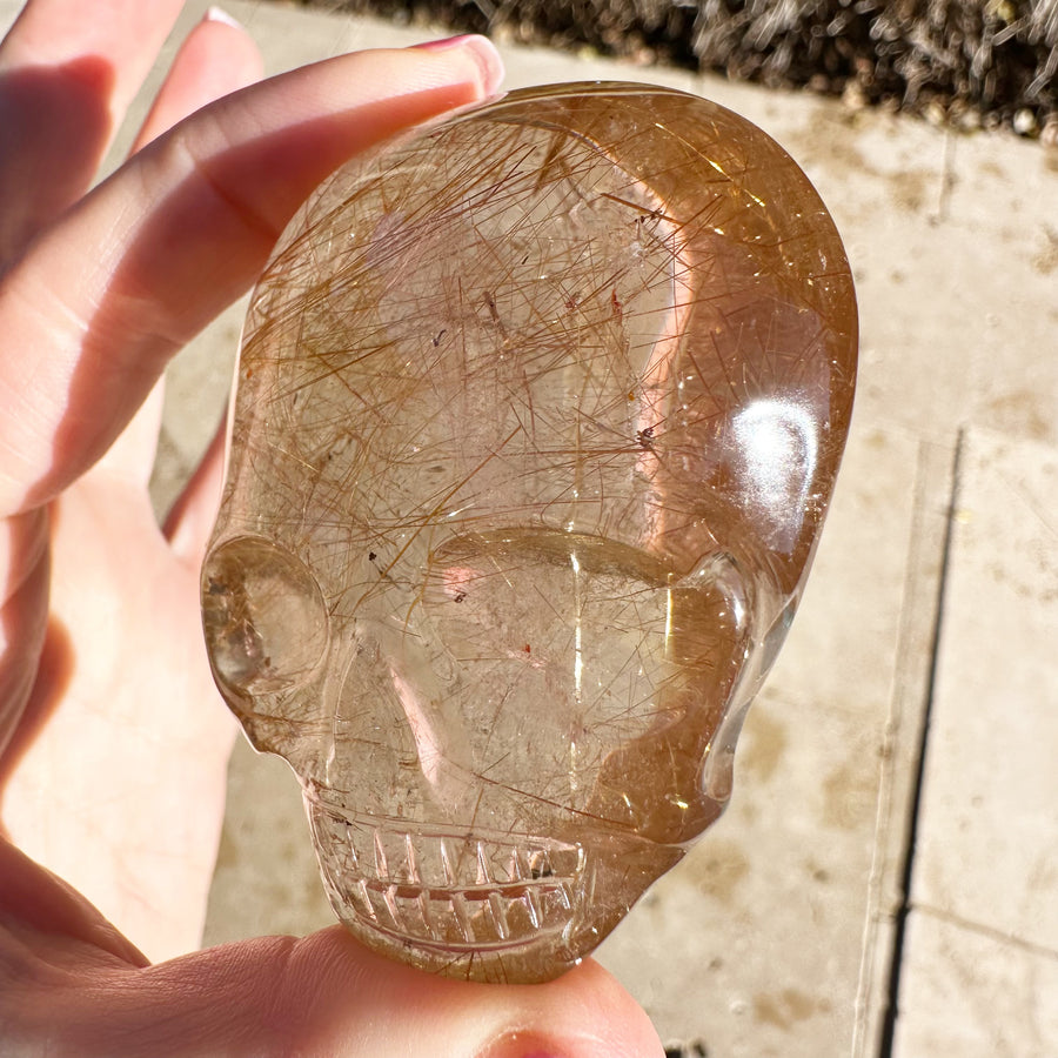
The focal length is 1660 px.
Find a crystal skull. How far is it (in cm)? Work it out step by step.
Position in the image: (527, 507)
Opposite edges: (421, 965), (618, 84)
Apparent size = √((618 - 421)² + (965 - 84)²) = 903 px
True size ≈ 8.6 cm
Depth = focal length · true size / apparent size = 1660 · 8.6 / 903 = 15.8 cm
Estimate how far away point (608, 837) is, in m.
0.16
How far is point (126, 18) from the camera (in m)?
0.21
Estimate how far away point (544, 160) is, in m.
0.16
